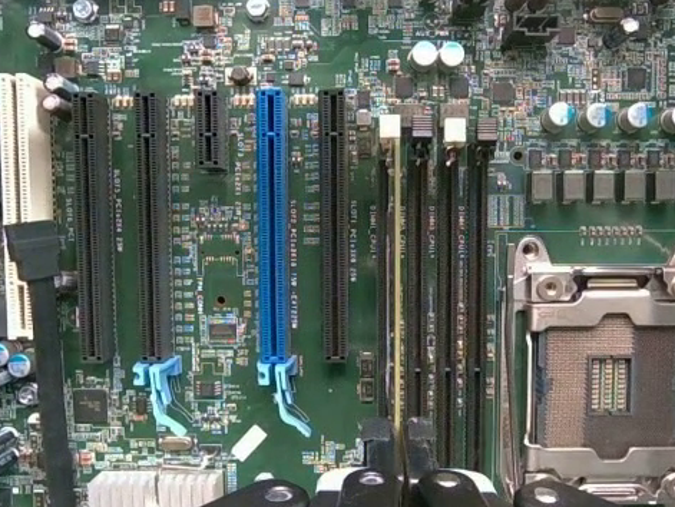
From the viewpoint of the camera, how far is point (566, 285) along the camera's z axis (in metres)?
0.190

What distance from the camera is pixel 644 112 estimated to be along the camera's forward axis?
183 mm

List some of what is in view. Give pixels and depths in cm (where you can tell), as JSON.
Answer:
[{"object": "empty silver processor socket", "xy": [611, 377], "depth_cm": 19.2}, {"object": "ram", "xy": [399, 284]}]

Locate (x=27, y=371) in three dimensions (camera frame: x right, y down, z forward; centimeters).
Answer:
(-10.6, 4.1, 19.7)

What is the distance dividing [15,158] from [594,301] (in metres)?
0.198

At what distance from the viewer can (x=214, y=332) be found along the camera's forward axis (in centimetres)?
20.1

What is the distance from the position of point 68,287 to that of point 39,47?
8.3cm

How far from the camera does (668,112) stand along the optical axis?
0.186m

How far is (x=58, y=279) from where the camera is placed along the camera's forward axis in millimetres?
191

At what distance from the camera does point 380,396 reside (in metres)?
0.198

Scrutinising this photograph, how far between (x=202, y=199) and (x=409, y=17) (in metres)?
0.095

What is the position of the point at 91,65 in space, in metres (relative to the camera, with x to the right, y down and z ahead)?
(-0.085, -0.065, 0.199)

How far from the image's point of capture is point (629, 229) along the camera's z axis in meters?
0.192

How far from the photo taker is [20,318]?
0.189m

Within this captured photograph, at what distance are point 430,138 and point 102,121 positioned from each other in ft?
0.359
